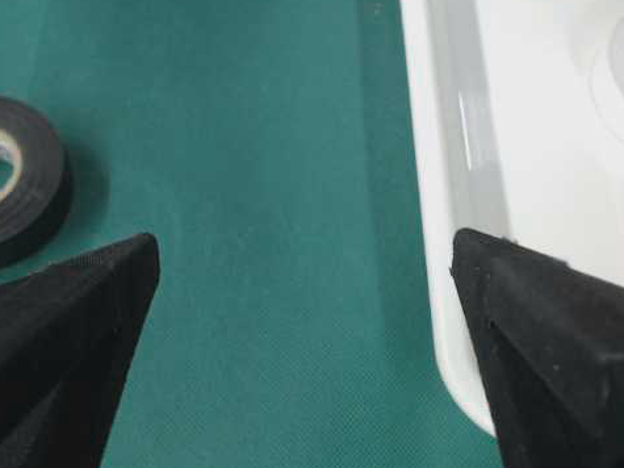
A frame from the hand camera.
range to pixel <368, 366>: 29.5 centimeters
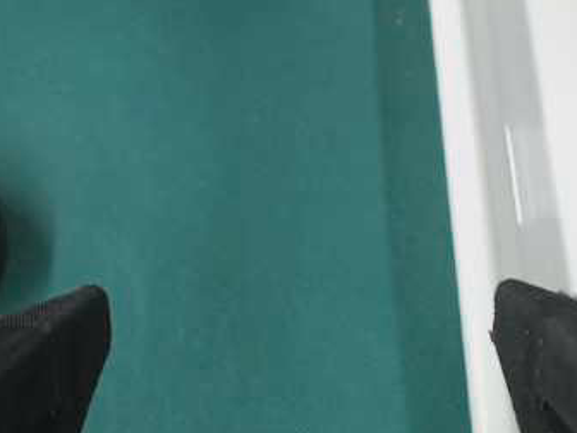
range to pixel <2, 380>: 11.6 centimeters
